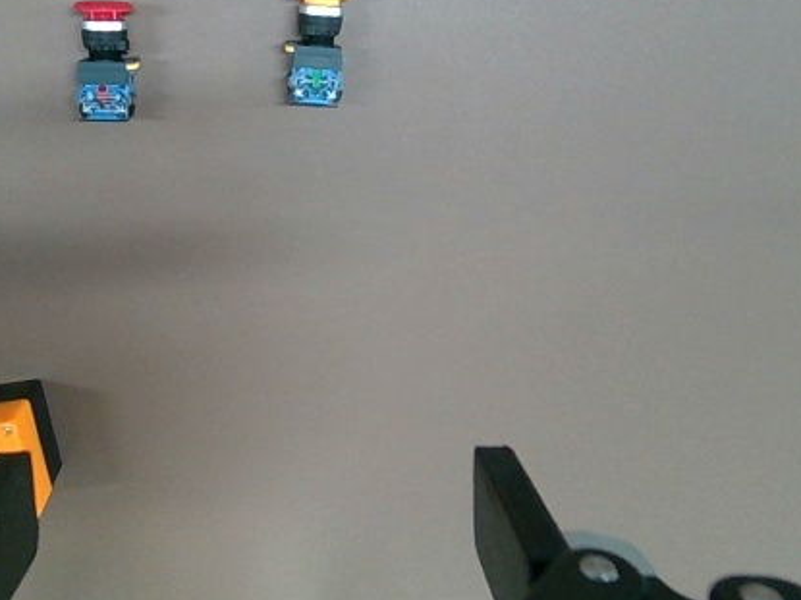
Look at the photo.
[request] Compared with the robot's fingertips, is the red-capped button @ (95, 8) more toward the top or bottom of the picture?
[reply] Top.
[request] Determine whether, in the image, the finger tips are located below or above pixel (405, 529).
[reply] Above.
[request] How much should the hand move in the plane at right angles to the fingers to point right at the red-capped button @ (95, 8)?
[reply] Left 119 mm; up 138 mm.
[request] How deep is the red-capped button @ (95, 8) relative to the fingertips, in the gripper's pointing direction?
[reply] 331 mm.
